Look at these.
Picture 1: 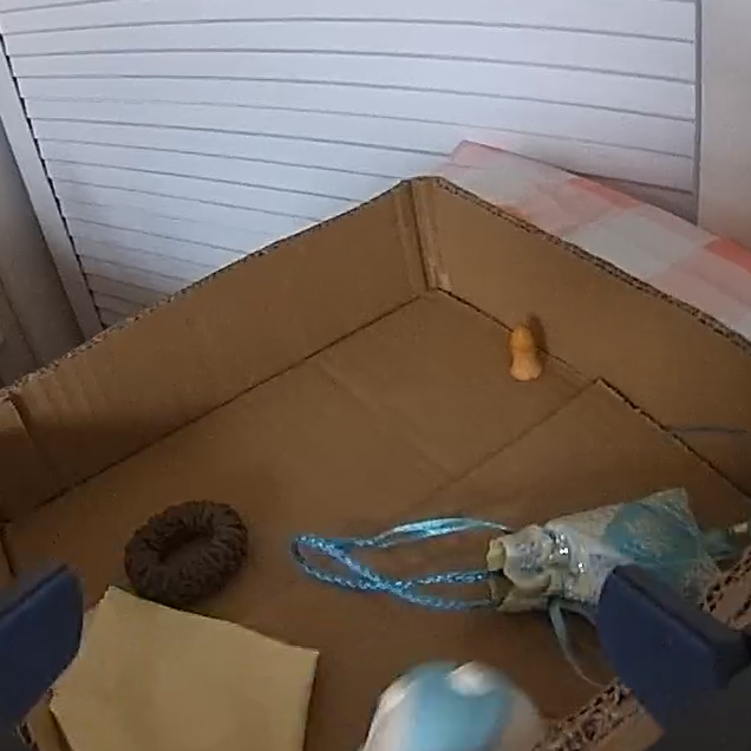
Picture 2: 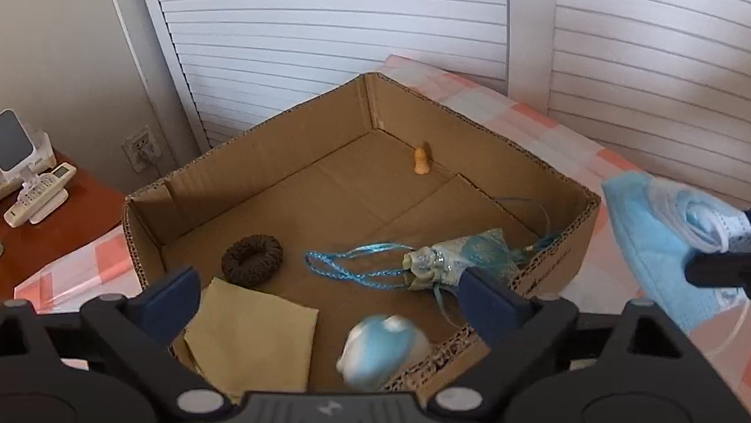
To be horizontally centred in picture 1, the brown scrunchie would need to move right.
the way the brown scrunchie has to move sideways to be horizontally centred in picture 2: right.
